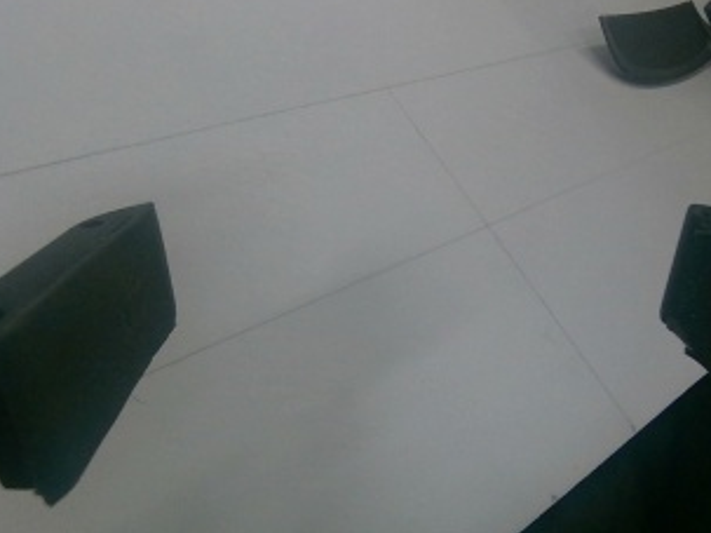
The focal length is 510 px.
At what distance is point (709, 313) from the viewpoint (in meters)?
0.078

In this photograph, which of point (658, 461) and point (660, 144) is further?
point (660, 144)

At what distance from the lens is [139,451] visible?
15.9cm

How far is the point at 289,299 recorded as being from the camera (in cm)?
19.6

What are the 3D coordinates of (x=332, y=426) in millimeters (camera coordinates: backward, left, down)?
(-176, 8, 55)

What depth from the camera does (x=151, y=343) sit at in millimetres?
85

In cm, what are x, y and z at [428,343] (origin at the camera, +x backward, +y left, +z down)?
(-20.0, -2.9, 3.1)

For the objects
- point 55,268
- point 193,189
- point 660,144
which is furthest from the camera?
point 660,144

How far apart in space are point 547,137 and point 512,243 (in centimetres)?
8.2

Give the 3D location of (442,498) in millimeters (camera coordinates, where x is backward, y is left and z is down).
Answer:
(-172, -30, 80)

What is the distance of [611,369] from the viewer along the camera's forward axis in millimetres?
215

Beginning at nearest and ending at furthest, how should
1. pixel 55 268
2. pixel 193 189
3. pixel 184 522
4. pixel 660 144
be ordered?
1. pixel 55 268
2. pixel 184 522
3. pixel 193 189
4. pixel 660 144

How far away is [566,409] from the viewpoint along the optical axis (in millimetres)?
200

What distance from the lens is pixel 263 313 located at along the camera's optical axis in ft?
0.625

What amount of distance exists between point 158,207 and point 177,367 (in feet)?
0.214

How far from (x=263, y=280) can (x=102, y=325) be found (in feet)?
0.409

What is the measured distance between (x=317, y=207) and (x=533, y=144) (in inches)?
5.20

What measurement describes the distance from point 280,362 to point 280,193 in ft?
0.244

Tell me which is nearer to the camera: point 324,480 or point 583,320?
point 324,480

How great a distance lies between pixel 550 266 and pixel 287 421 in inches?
5.51

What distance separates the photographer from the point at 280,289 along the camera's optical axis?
19.7 centimetres

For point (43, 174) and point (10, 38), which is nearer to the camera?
point (43, 174)

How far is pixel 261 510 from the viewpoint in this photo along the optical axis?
0.519ft
